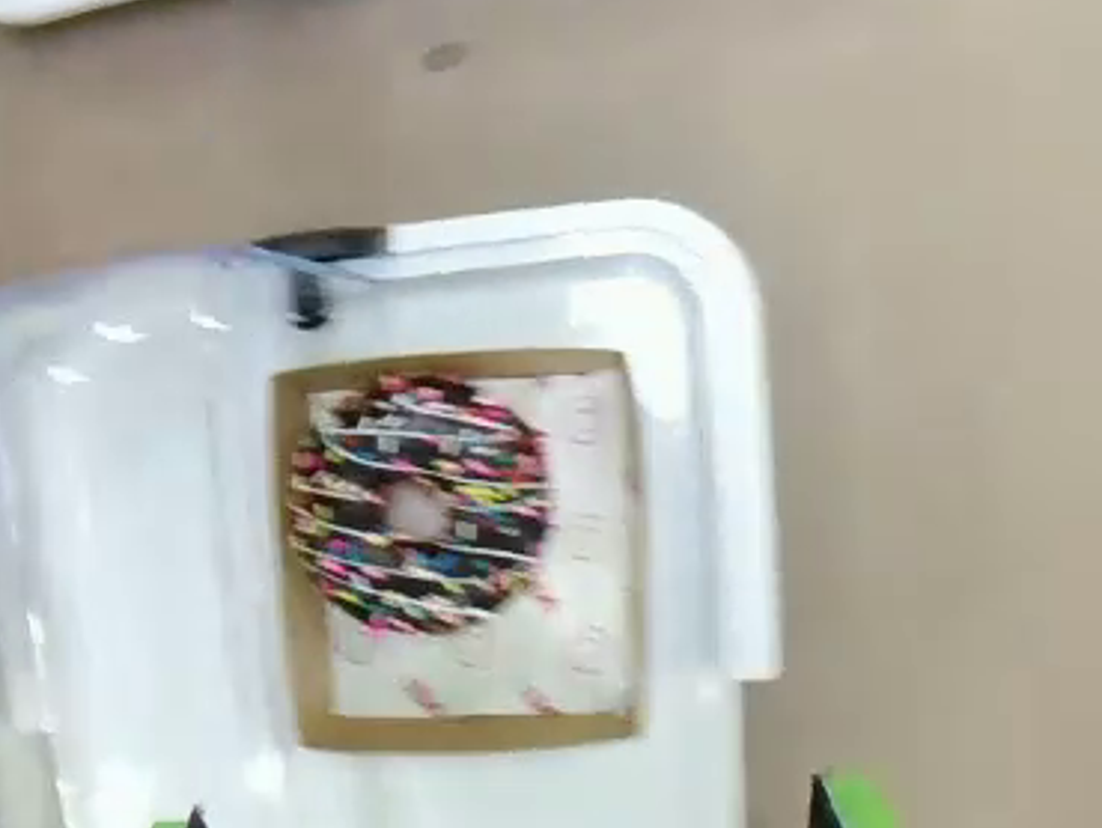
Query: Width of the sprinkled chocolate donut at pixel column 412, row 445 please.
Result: about 91 mm
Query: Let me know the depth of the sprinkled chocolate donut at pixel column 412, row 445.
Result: about 370 mm
